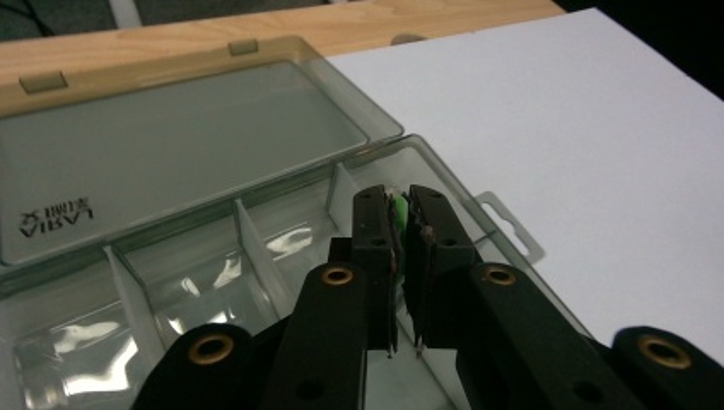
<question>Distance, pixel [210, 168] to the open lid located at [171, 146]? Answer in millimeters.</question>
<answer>27 mm</answer>
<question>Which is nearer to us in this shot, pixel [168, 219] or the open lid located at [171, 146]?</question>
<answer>Pixel [168, 219]</answer>
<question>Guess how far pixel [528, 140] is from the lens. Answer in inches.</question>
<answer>10.6 in</answer>
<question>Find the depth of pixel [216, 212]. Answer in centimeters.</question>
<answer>15.1 cm</answer>
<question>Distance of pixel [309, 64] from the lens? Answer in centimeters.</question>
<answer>25.8 cm</answer>
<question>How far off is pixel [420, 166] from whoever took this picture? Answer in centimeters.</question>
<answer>19.6 cm</answer>
